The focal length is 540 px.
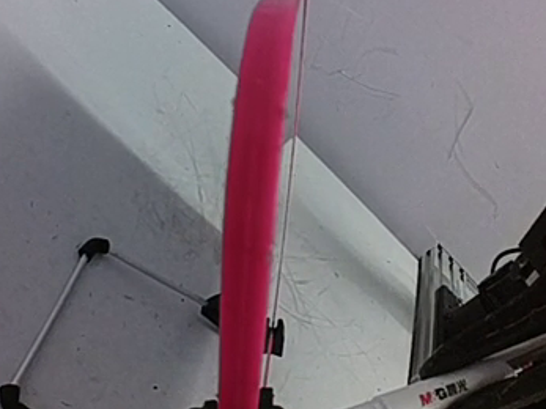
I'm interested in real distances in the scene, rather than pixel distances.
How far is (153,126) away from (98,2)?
0.226m

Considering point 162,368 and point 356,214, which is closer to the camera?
point 162,368

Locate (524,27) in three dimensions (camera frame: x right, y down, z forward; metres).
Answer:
(0.364, -0.244, 0.680)

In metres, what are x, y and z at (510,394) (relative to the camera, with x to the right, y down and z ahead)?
(0.062, 0.050, 0.126)

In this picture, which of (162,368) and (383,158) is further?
(383,158)

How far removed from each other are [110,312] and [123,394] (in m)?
0.060

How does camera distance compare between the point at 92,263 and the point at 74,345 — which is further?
the point at 92,263

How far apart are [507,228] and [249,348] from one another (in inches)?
31.75

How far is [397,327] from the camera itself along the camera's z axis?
61.1 centimetres

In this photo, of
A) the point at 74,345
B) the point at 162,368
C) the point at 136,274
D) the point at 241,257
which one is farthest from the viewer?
the point at 136,274

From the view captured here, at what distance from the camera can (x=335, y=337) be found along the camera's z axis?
513 millimetres

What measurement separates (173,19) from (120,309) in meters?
0.539

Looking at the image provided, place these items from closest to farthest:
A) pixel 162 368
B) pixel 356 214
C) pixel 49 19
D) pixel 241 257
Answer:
pixel 241 257 → pixel 162 368 → pixel 49 19 → pixel 356 214

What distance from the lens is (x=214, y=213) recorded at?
508mm

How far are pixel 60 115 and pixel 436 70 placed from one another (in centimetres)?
53.2

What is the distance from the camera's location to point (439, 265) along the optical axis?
793 mm

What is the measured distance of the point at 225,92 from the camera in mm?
713

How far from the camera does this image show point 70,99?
45.7cm

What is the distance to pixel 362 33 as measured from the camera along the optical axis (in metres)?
0.747

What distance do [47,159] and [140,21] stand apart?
1.175 ft

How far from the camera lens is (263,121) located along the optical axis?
61 millimetres

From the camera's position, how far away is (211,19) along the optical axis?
0.796 meters

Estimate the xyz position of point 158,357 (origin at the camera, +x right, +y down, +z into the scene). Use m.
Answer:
(-0.076, 0.104, 0.347)
